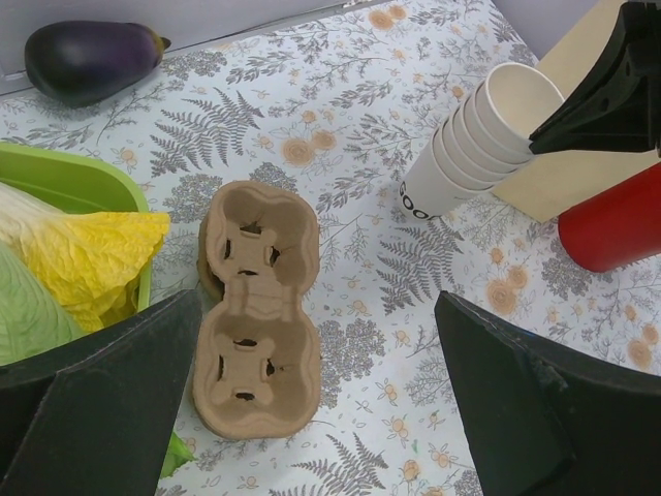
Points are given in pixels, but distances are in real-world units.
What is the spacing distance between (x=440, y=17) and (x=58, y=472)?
773 millimetres

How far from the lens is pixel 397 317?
1.521 ft

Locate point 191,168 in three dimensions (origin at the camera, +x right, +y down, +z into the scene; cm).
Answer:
(-14.7, -9.3, 45.5)

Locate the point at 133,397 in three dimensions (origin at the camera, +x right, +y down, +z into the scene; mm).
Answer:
(-46, 36, 98)

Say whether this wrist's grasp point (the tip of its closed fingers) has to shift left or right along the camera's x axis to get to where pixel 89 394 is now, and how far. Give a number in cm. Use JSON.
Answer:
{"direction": "left", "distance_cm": 4.5}

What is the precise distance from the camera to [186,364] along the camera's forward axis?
137 millimetres

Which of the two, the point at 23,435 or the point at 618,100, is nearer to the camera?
the point at 23,435

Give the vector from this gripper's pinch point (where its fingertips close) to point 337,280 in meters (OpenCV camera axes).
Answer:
(0.018, 0.014, 0.309)

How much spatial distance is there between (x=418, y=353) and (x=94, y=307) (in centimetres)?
32.8

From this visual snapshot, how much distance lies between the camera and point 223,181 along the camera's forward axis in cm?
46.1

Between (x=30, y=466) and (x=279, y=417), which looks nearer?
(x=30, y=466)

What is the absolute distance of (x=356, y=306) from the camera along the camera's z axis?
0.454 meters

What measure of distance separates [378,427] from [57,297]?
1.037ft

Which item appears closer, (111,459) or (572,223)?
(111,459)

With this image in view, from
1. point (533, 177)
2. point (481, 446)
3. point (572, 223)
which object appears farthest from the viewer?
point (572, 223)

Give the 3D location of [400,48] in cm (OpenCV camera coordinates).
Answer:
(11.9, -31.1, 61.6)

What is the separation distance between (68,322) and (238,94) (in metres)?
0.350

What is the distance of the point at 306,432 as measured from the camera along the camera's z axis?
1.296 ft

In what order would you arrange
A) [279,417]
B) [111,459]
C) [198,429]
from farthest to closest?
[198,429], [279,417], [111,459]

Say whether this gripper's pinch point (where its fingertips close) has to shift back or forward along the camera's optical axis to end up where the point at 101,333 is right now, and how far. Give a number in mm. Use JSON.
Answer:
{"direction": "back", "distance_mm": 50}

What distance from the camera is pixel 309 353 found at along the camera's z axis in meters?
0.344

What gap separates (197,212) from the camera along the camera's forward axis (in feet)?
1.446

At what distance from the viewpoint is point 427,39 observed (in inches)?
25.15

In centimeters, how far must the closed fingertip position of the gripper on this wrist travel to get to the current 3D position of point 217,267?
19.4

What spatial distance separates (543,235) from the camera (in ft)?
1.863

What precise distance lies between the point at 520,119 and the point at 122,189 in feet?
1.228

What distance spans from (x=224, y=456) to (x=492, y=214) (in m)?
0.442
